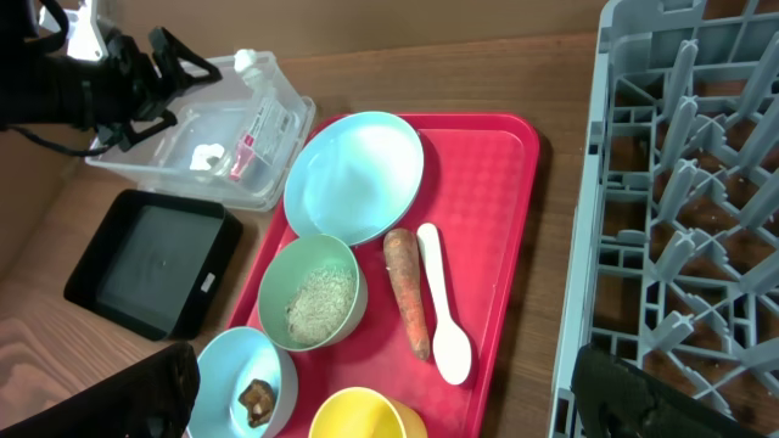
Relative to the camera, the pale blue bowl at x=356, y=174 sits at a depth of 48.9 cm.
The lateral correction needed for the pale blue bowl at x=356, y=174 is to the left.
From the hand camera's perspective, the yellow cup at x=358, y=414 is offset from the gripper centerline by 19.9 cm down.
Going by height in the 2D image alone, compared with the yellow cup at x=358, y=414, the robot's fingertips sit higher.
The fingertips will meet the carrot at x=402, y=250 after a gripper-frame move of 1.5 cm to the right, 11.7 cm down and 26.6 cm forward.
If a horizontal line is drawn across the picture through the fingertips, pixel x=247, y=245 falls above it.
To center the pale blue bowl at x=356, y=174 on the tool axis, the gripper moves 3.9 cm to the left and 8.3 cm down.
